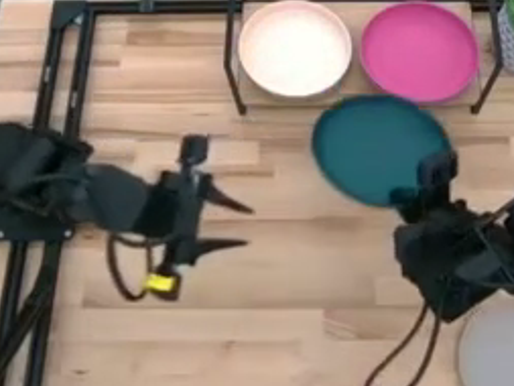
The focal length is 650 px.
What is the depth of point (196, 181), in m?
0.73
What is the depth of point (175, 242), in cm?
70.5
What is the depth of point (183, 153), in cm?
71.7
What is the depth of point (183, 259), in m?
0.70
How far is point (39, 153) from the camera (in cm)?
64.5
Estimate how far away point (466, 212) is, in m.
0.77
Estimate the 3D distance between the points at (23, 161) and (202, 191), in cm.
18.7
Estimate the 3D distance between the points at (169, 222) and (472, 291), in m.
0.31
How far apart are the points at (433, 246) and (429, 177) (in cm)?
7.9
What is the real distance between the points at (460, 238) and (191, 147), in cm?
31.8
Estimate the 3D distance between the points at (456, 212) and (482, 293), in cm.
12.0
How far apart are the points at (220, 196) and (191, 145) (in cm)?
6.8
